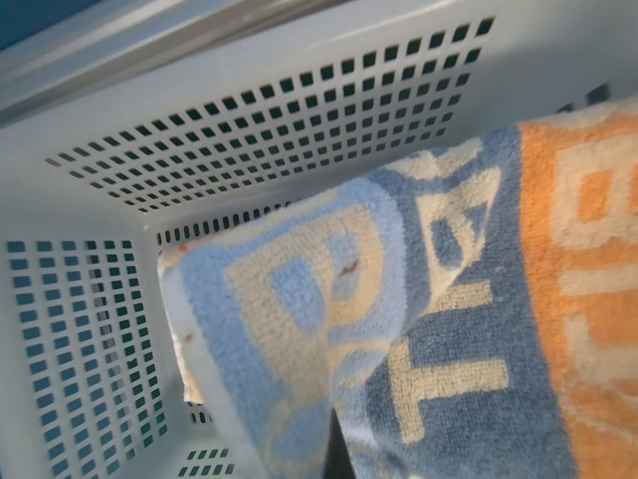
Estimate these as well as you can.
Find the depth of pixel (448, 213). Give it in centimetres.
10.3
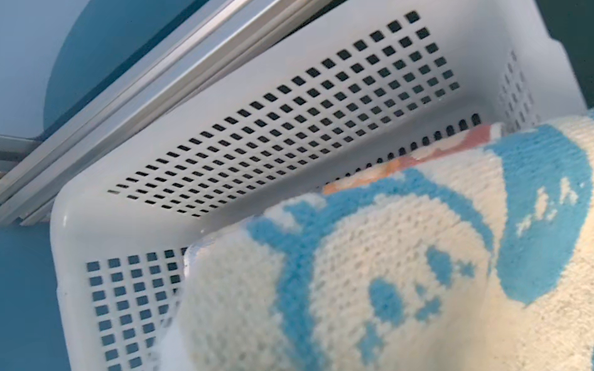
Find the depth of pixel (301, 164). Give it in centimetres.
34.1
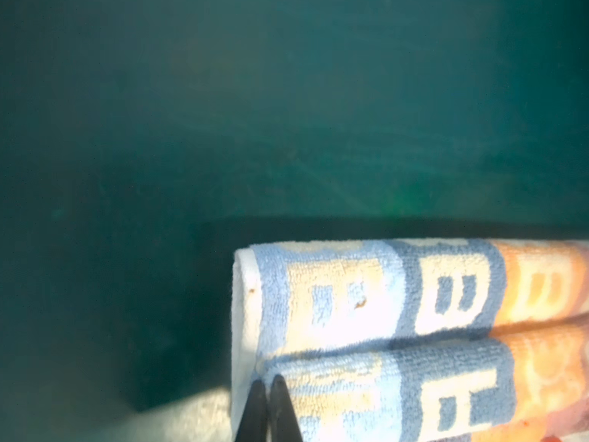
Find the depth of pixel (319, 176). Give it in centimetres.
12.2
